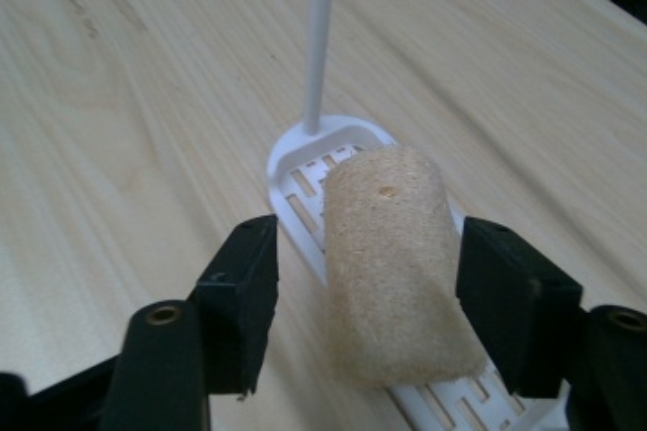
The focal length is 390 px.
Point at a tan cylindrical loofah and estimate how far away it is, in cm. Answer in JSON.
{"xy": [403, 340], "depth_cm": 12.2}
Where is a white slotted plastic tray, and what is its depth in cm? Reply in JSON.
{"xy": [469, 403], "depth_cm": 15.0}
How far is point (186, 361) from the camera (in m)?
0.057
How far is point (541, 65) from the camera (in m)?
0.253
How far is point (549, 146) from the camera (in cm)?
22.2
